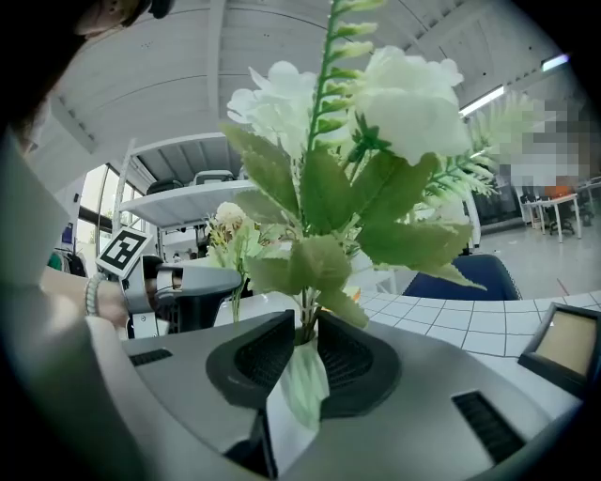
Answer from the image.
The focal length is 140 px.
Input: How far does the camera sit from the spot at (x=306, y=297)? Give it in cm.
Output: The picture puts the spot at (x=306, y=297) at a depth of 10.0 centimeters.
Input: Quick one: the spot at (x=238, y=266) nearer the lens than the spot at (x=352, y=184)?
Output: Nope
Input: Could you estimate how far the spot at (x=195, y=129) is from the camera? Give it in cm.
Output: The picture puts the spot at (x=195, y=129) at a depth of 123.2 centimeters.
